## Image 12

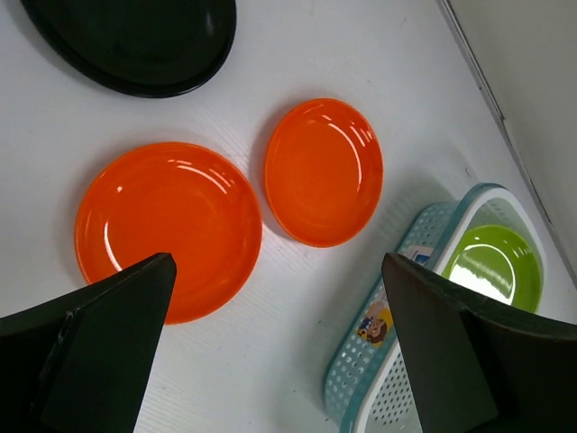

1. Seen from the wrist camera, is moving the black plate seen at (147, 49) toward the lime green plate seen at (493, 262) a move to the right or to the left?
right
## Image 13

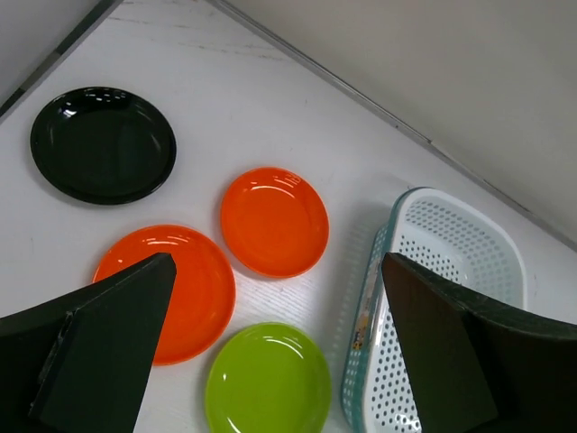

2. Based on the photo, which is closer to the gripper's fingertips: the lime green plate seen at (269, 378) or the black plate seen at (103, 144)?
the lime green plate
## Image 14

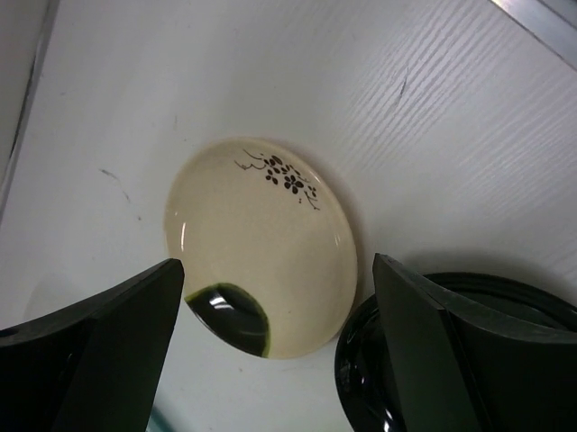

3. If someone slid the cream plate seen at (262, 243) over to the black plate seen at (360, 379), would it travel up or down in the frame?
down
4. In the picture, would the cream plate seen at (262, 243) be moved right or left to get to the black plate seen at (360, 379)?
right
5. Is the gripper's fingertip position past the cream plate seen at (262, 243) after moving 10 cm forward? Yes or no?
yes
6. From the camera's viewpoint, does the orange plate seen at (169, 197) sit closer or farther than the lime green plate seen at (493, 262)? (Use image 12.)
closer
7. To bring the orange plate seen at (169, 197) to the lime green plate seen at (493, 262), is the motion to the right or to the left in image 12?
right
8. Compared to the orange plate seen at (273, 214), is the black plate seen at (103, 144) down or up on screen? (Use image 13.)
up
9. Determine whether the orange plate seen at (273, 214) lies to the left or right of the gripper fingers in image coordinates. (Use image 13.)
left
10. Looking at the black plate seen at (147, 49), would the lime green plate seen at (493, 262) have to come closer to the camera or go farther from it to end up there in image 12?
closer
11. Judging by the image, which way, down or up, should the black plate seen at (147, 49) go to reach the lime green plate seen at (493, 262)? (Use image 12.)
down
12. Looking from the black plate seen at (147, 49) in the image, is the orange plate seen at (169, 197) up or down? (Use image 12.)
down
